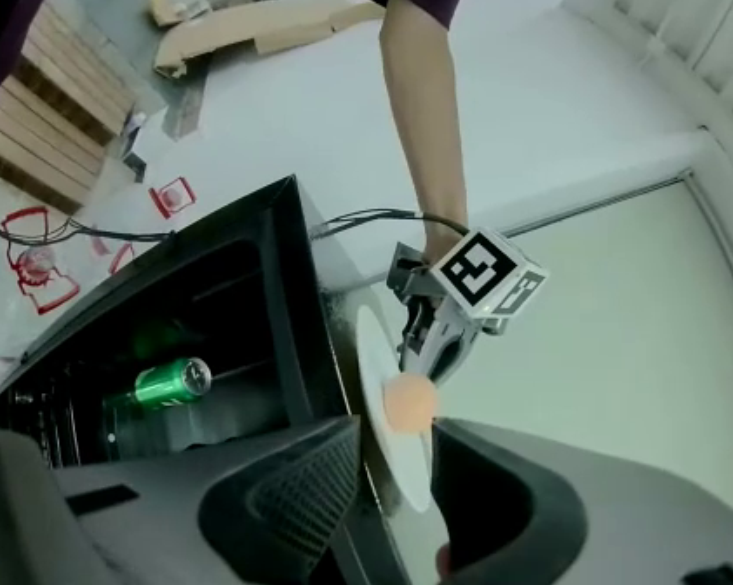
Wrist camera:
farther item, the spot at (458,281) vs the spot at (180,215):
The spot at (180,215).
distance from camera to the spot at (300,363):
148 millimetres.
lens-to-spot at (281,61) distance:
1117 millimetres.
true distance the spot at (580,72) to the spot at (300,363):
1462 millimetres.
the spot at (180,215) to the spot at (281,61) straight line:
993 millimetres.
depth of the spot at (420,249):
709 millimetres.
